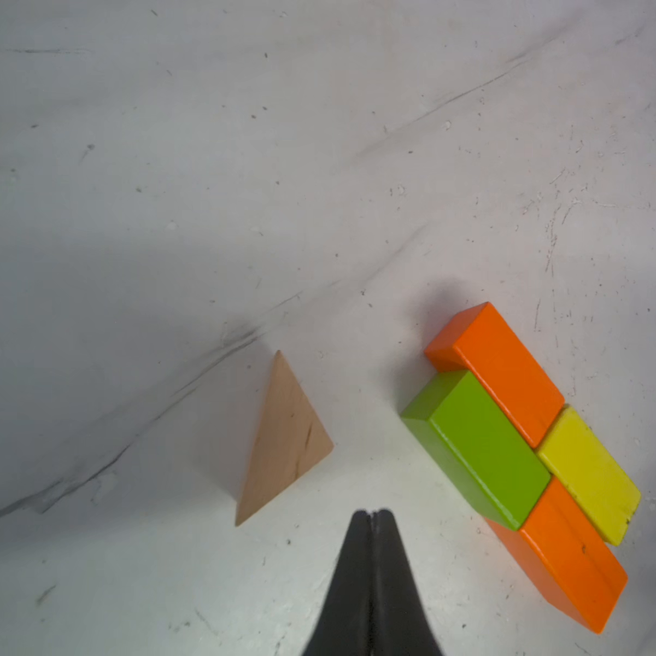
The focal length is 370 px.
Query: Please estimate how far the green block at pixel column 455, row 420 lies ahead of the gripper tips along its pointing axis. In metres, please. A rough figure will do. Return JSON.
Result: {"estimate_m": 0.06}
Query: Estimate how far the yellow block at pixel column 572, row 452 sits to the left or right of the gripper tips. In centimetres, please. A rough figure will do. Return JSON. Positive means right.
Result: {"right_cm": 9}
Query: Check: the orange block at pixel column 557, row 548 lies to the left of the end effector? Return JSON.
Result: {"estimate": false}
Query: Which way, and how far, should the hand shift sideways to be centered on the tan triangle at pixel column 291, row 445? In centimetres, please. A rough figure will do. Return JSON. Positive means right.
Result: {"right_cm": -3}
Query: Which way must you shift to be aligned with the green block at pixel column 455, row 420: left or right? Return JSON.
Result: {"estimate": "right"}
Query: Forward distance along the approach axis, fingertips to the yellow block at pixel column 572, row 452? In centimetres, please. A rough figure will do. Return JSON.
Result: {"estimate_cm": 7}
